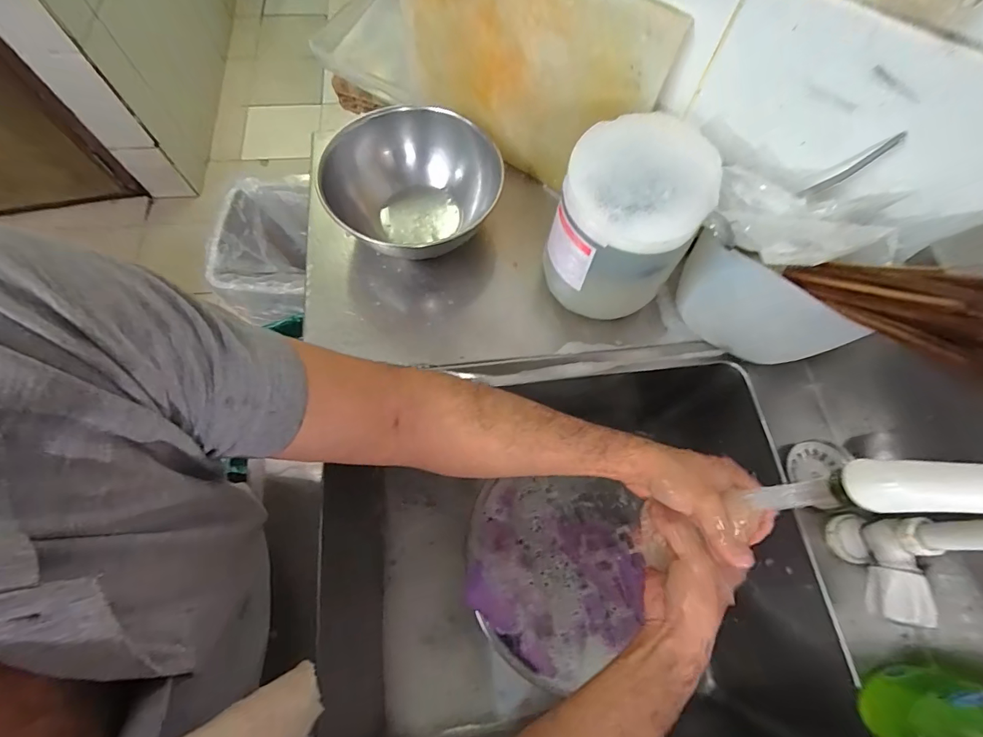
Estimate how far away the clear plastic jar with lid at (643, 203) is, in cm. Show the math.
Opposite edges: (631, 113), (629, 314)
True span: about 22.5 cm
Span in pixels = sqrt((631 - 629)^2 + (314 - 113)^2) = 201 px
Focal length: about 430 px
Depth = focal length * true span / span in pixels = 430 * 22.5 / 201 = 48.1 cm
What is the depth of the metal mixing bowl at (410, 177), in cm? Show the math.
Opposite edges: (316, 183), (503, 183)
True span: about 23.7 cm
Span in pixels = 503 - 316 = 187 px
Depth = focal length * true span / span in pixels = 430 * 23.7 / 187 = 54.5 cm
